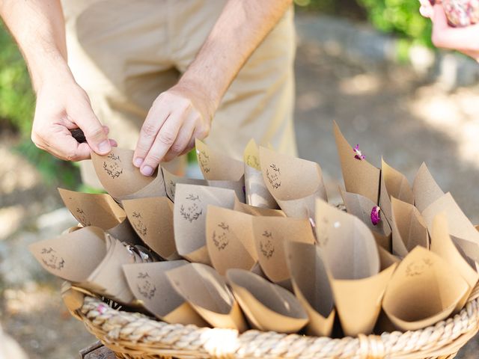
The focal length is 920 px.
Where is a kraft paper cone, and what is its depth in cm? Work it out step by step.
Location: (352, 268)
Endpoints: (323, 201), (368, 333)
Size in pixels = sqrt((368 - 323)**2 + (333 - 201)**2) = 139 px
Physical size ~ 15.5 cm
Depth = focal length * physical size / size in pixels = 920 * 15.5 / 139 = 102.6 cm
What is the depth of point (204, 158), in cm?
124.7
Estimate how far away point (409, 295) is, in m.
1.043
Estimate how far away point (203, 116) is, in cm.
130.8
